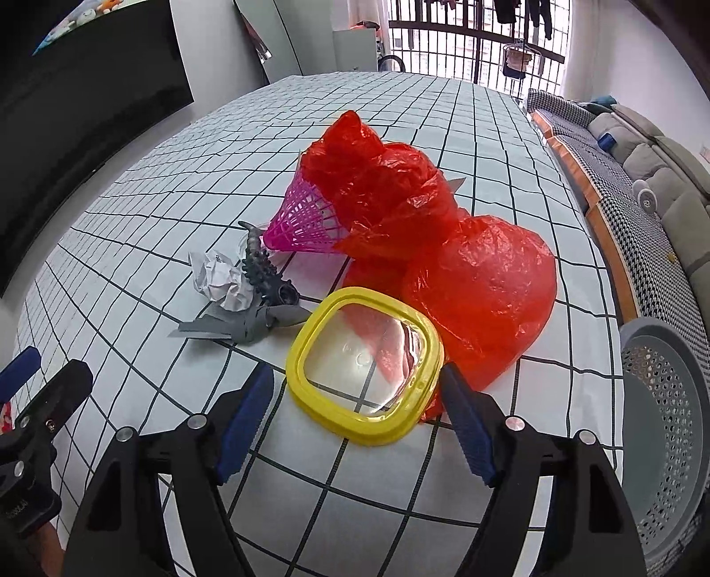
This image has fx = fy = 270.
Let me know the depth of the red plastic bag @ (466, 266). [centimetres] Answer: 10.6 centimetres.
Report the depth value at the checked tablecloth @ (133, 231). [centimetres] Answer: It's roughly 23.9 centimetres from the lens.
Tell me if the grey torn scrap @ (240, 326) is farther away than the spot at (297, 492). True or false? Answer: True.
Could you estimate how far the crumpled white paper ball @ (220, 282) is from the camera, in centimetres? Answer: Close to 14.1 centimetres.
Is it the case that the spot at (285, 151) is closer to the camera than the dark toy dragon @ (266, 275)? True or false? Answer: False.
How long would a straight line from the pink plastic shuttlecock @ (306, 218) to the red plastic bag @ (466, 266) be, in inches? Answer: 3.2 inches
